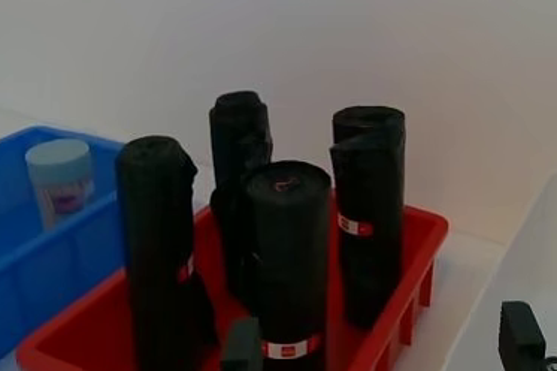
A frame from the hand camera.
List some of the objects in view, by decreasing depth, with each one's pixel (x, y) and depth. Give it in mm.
- jar with blue lid: [60, 171], 479 mm
- black plastic bag roll: [241, 141], 393 mm
- black plastic bag roll: [368, 151], 363 mm

